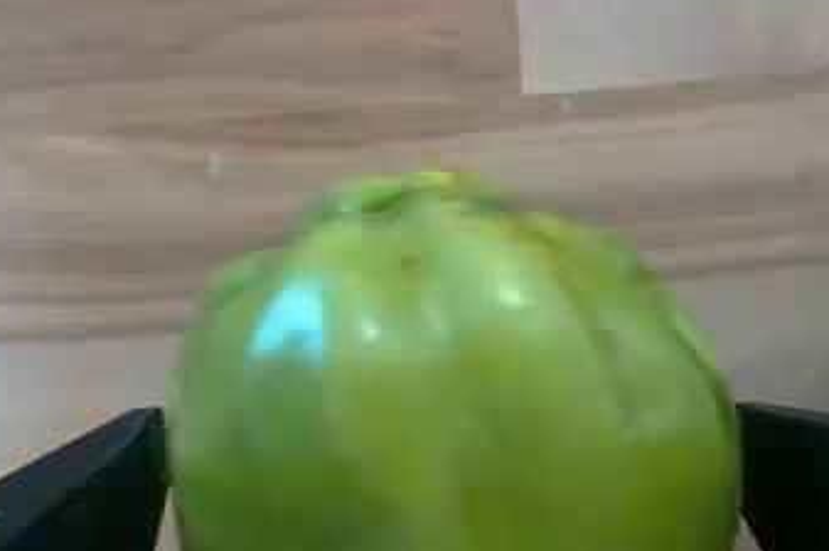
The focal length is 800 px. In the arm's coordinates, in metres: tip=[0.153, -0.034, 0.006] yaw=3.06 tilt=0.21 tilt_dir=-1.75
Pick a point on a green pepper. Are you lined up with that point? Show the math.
Green pepper: at (453, 483)
Going straight down, the gripper lands at: (455, 437)
Gap right in the image ≈ -0.003 m
Gap up in the image ≈ 0.004 m
Image right, in the arm's axes = (cos(yaw), sin(yaw)) = (cos(3.06), sin(3.06)) = (-0.997, 0.082)
Image up, in the arm's axes = (-sin(yaw), cos(yaw)) = (-0.082, -0.997)
Move = gap right × image right + gap up × image up = -0.003 × (-0.997, 0.082) + 0.004 × (-0.082, -0.997) = (0.003, -0.004) m
Goal = tip + move = (0.153, -0.034) + (0.003, -0.004) = (0.156, -0.038) m
Length of the move = √(0.003² + (-0.004)²) = 0.005 m
Lined up (within 0.02 m)? 0.005 < 0.02, so yes
